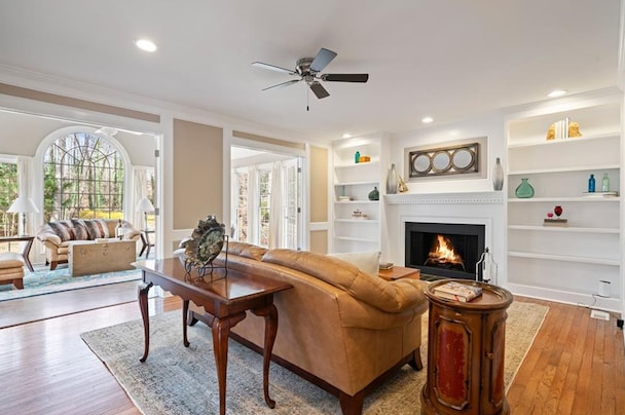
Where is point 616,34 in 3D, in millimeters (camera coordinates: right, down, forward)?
(2361, -1346, 2460)

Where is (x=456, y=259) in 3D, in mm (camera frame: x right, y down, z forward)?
(2326, 837, 5091)

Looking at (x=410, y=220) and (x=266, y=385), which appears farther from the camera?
(x=410, y=220)

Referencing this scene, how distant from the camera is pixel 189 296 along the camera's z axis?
1879 mm

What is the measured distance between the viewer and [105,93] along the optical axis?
3637mm

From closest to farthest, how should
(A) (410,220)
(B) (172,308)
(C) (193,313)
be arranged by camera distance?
1. (C) (193,313)
2. (B) (172,308)
3. (A) (410,220)

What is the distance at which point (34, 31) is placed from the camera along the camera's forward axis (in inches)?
96.7

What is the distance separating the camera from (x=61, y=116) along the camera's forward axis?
3.41 m

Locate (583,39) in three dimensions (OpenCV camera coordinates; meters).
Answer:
(2.18, -1.35, 2.55)

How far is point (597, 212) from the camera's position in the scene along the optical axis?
12.6 feet

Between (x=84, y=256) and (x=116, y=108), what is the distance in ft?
9.75

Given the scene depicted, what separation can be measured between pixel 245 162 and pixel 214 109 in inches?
152

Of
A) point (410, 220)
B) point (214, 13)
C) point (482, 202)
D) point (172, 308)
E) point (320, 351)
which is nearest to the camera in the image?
point (320, 351)

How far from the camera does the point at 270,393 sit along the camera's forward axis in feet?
6.73

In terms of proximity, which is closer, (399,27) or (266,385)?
(266,385)

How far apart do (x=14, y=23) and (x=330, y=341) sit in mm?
3171

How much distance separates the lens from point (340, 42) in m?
2.60

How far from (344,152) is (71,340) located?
5.31 meters

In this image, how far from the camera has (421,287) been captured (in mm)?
2146

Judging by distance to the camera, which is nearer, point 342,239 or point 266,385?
point 266,385

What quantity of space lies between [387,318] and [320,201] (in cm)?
455

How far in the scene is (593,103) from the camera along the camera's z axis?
12.1 feet

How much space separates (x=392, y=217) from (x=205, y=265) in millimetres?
4286
